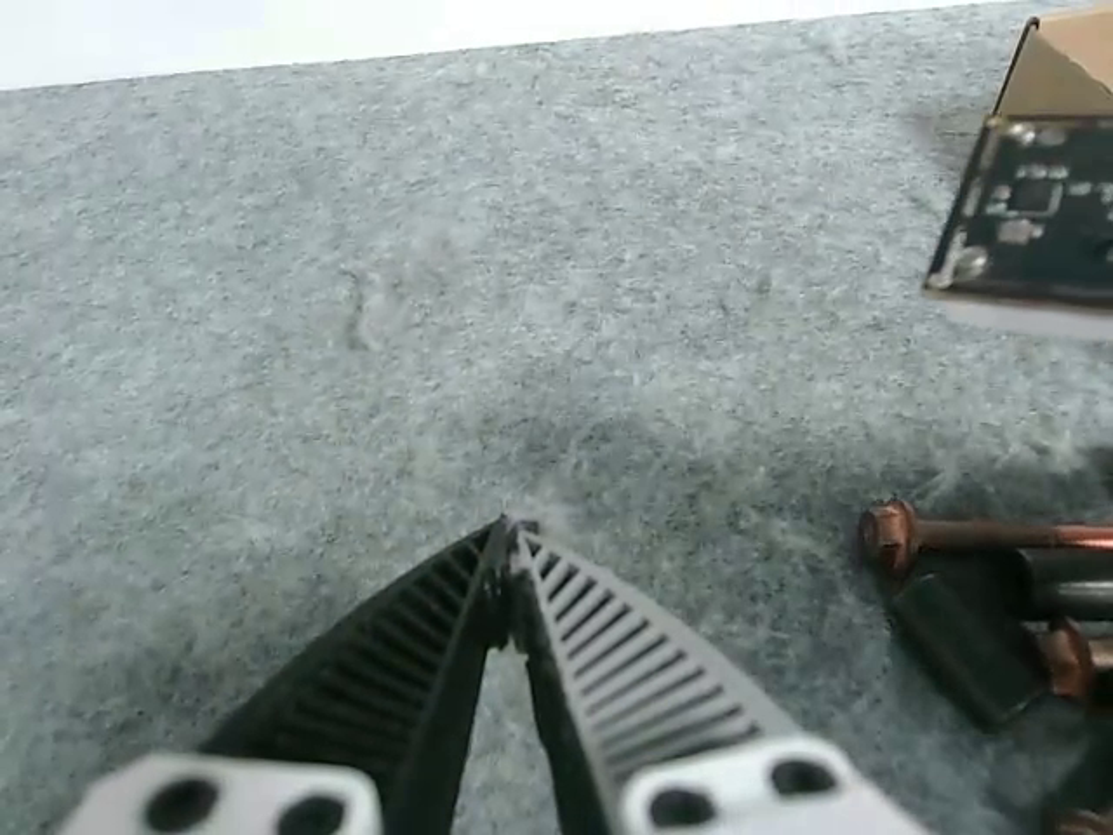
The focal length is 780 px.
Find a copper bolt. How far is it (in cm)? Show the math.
Position in the image: (1075, 660)
Endpoints: (1057, 692), (1083, 635)
Apparent size = √((1083 - 1057)² + (692 - 635)²) = 63 px
Actual size ≈ 1.4 cm
Distance from the camera = focal length × actual size / apparent size = 780 × 1.4 / 63 = 17.3 cm
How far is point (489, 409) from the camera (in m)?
0.252
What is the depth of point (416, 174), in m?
0.342
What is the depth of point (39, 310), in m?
0.305
